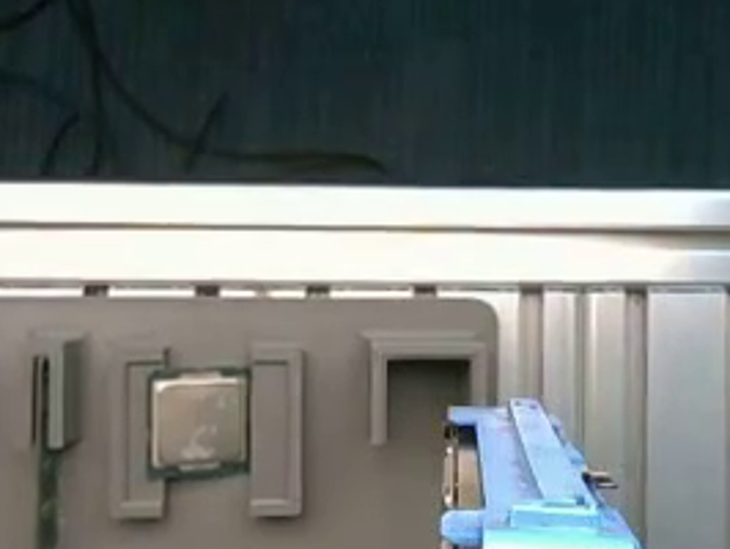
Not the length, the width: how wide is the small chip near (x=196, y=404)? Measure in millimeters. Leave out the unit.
32
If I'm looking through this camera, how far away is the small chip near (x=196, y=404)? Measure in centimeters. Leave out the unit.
37.8
